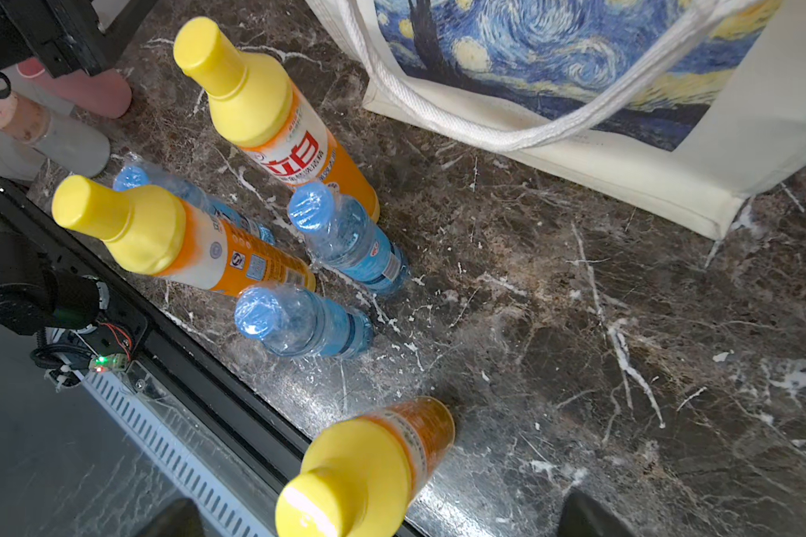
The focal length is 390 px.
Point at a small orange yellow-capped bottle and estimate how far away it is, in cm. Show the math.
Pixel: (161, 236)
Edges: (165, 278), (200, 210)
Size in pixels = sqrt((200 - 165)^2 + (278 - 210)^2) = 76 px
Actual size: about 4.7 cm
Depth = focal length * actual size / size in pixels = 390 * 4.7 / 76 = 24.1 cm
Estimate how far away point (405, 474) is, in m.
0.179
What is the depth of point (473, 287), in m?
0.374
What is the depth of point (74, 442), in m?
0.488
